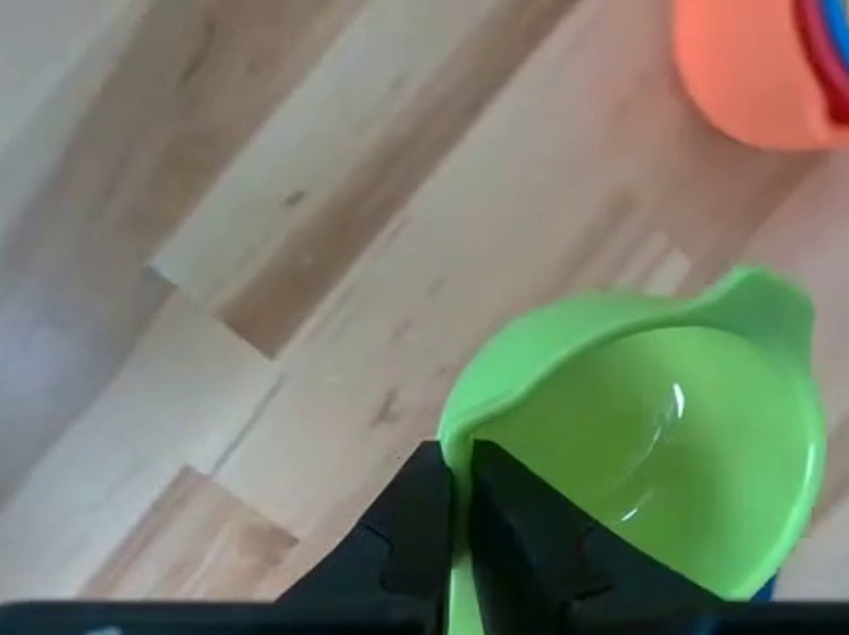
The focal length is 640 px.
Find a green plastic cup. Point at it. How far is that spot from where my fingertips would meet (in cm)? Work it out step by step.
Where the fingertips would meet: pixel (463, 474), depth ~ 11.0 cm
Green plastic cup: pixel (644, 394), depth ~ 12.5 cm
Ahead = object depth - fingertip depth = 12.5 - 11.0 = 1.5 cm
Right of the fingertips ~ 3.7 cm
Down from the fingertips ~ -1.3 cm
Distance = sqrt(ahead**2 + right**2 + down**2) = sqrt(1.5**2 + 3.7**2 + (-1.3)**2) = 4.2 cm
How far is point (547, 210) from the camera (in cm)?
20.1
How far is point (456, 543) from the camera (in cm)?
9.3
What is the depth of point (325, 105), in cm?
17.9
